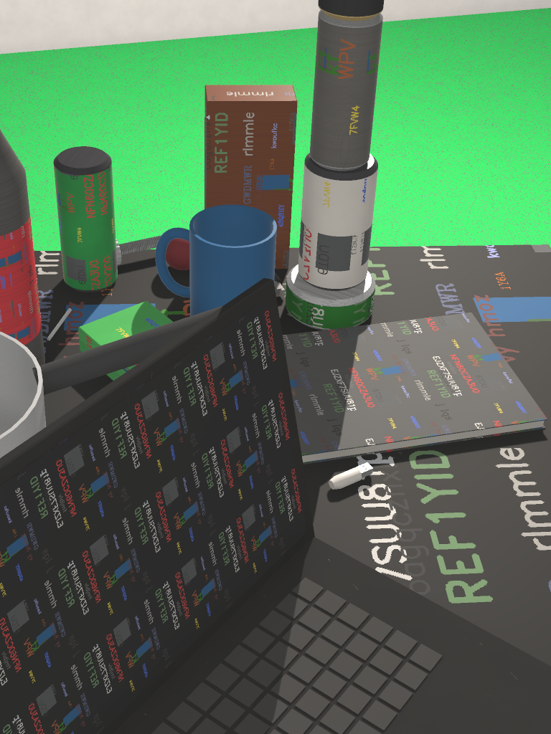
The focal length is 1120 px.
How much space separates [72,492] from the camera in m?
0.61

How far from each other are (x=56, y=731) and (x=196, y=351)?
234 mm

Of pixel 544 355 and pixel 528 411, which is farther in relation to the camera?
pixel 544 355

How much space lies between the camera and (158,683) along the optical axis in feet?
2.33

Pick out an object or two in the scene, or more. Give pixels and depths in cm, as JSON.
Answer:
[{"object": "can", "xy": [336, 224], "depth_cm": 100.2}]

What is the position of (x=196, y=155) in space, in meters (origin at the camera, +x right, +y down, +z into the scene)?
(-0.238, -0.639, 3.386)

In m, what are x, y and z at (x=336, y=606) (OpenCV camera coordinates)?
(0.042, 0.165, 0.769)

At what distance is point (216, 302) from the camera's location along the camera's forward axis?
3.292 ft

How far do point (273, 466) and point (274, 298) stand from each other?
118mm

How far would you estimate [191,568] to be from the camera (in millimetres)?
713

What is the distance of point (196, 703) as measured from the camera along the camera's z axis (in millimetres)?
701

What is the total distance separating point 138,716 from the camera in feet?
2.27

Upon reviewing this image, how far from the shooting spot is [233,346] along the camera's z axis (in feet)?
2.31

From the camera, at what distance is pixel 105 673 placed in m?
0.67

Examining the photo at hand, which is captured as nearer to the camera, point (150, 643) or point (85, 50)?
point (150, 643)

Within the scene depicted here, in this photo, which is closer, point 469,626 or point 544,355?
point 469,626

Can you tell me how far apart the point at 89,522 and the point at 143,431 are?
0.06m

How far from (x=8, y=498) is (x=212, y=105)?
0.55 meters
